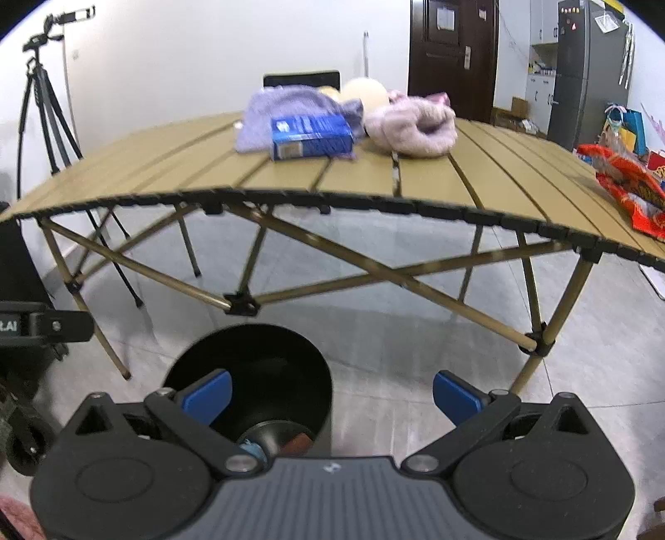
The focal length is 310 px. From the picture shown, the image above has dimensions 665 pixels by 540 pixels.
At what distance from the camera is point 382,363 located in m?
0.703

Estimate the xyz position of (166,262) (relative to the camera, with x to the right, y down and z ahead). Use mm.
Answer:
(-626, -140, 1029)

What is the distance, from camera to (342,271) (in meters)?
0.965

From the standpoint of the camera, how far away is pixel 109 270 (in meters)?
1.018

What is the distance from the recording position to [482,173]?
0.838ft

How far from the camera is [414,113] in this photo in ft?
0.777

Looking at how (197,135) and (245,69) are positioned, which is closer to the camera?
(197,135)

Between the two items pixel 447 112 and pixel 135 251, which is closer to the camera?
pixel 447 112

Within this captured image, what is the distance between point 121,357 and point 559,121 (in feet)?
11.137

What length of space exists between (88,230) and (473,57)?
428.1 centimetres

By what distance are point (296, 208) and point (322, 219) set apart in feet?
0.514

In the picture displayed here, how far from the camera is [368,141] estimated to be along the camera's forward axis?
326mm

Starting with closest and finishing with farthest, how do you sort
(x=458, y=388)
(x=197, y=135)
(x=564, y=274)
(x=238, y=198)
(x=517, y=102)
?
1. (x=458, y=388)
2. (x=238, y=198)
3. (x=197, y=135)
4. (x=564, y=274)
5. (x=517, y=102)

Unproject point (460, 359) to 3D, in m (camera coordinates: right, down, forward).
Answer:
(0.310, 0.144, 0.703)

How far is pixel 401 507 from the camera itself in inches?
1.72

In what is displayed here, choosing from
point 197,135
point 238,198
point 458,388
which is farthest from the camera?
point 197,135

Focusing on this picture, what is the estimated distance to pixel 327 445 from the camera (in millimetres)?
366

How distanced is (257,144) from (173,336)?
2.139 feet

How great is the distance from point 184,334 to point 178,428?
2.611 ft

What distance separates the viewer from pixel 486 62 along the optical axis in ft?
8.744

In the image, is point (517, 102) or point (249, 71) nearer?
point (249, 71)

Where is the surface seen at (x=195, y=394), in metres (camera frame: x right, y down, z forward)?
(-0.050, 0.034, 0.101)

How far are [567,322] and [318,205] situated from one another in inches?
37.59
